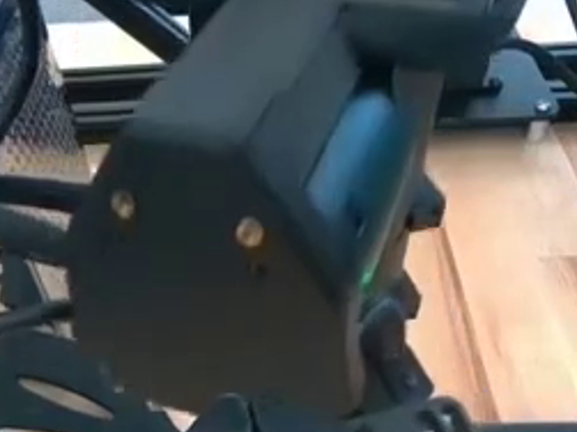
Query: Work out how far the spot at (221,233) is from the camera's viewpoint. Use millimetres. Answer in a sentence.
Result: The depth is 128mm.
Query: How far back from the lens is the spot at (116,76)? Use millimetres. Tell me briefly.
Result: Estimated at 570mm.
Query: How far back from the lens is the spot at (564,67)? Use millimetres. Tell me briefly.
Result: 568mm, roughly.
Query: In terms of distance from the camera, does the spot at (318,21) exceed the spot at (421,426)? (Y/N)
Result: N
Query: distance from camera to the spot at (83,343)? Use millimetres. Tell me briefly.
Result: About 157mm.
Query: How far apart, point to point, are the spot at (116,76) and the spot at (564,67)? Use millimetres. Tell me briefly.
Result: Around 323mm.
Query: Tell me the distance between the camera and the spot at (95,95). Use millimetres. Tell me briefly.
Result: Close to 564mm.
